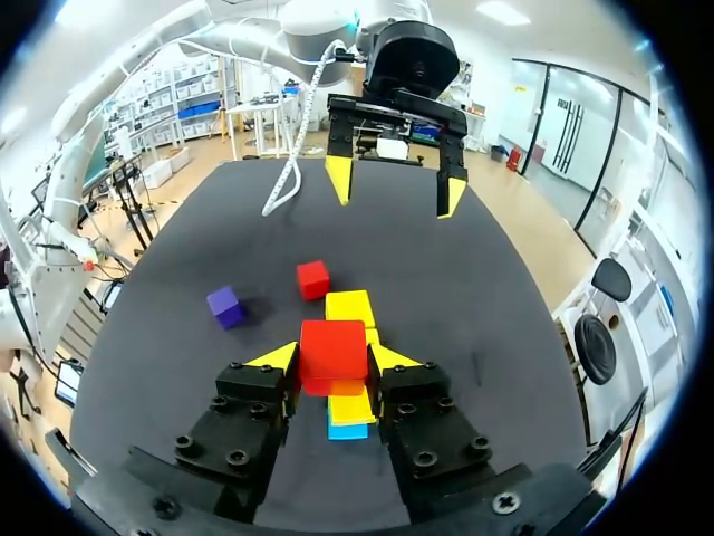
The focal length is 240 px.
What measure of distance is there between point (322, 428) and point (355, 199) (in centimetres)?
37.6

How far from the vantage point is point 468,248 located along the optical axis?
353 mm

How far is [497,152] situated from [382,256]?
4509 mm

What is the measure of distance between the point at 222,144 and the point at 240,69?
1.425m

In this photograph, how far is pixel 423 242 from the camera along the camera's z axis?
1.167 feet

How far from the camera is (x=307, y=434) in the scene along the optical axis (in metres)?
0.163

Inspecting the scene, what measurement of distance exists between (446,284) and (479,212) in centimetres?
25.0

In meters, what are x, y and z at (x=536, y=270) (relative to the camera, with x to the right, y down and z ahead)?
(1.546, 0.084, 1.416)

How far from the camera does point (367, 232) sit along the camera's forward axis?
1.195 feet

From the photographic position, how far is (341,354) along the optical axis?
0.093 meters

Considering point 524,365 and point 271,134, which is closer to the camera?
point 524,365

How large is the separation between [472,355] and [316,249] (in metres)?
0.246

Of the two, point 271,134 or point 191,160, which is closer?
point 191,160

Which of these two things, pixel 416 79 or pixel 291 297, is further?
pixel 291 297

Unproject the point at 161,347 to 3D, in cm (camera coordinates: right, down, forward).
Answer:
(-21.1, 10.2, 20.1)

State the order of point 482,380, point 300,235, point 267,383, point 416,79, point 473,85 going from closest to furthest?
point 267,383 < point 416,79 < point 482,380 < point 300,235 < point 473,85

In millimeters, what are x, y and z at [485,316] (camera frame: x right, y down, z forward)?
(184, 72, 258)

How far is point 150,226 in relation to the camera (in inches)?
60.85

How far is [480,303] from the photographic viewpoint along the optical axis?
273 millimetres

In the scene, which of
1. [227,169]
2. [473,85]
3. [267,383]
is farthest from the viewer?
[473,85]

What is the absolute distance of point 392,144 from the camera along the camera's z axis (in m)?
2.199

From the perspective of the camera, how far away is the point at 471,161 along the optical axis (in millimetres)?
3015

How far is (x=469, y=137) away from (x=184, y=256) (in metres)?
4.635
